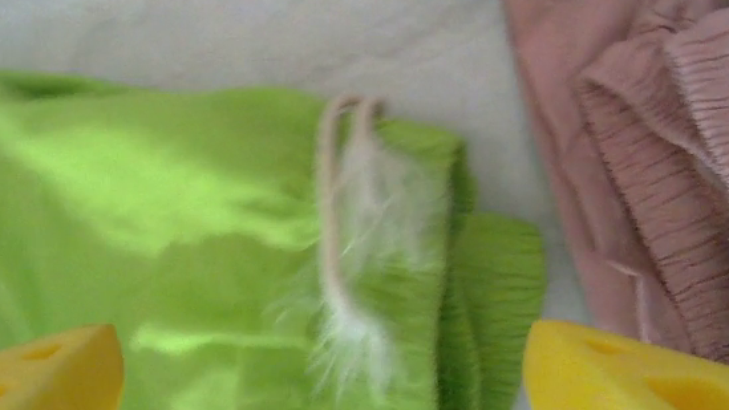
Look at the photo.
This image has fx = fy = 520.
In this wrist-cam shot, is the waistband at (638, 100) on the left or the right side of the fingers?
I'm going with right.
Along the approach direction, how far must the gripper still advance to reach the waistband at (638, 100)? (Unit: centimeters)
Roughly 12.4 cm ahead of the tips.
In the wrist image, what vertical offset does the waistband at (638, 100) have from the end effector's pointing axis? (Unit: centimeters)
Just 0.2 cm up.
